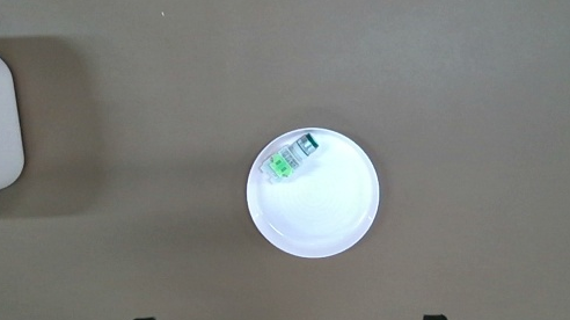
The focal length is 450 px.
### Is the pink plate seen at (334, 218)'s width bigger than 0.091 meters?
yes

